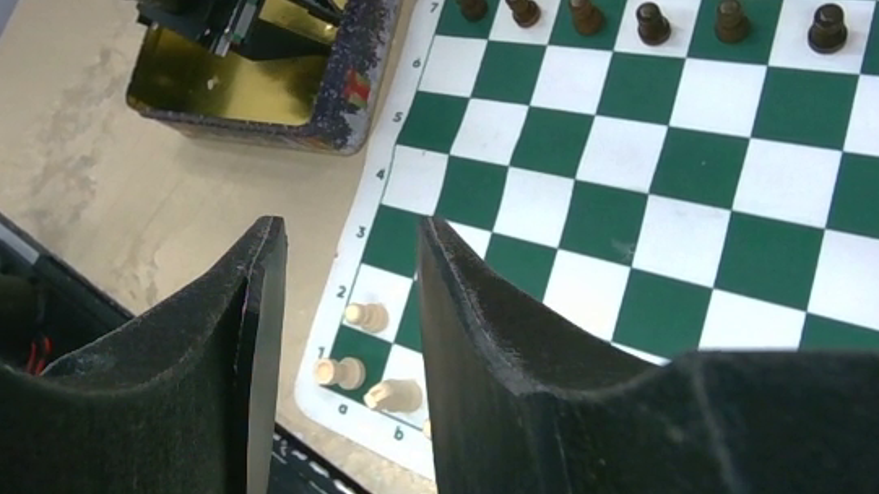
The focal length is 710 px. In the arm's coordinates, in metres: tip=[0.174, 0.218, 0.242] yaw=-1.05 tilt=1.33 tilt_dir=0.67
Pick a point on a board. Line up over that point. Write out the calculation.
Board: at (757, 194)
Spot straight below the gripper: (608, 348)
Gap right in the image ≈ 0.076 m
Gap up in the image ≈ 0.062 m
Image right, in the arm's axes = (cos(yaw), sin(yaw)) = (cos(-1.05), sin(-1.05)) = (0.498, -0.867)
Image up, in the arm's axes = (-sin(yaw), cos(yaw)) = (0.867, 0.498)
Move = gap right * image right + gap up * image up = 0.076 * (0.498, -0.867) + 0.062 * (0.867, 0.498) = (0.092, -0.035) m
Target = tip + move = (0.174, 0.218) + (0.092, -0.035) = (0.266, 0.183) m
Distance to move = sqrt(0.092^2 + (-0.035)^2) = 0.098 m
Lined up before the move (within 0.02 m)? 0.098 >= 0.02, so no
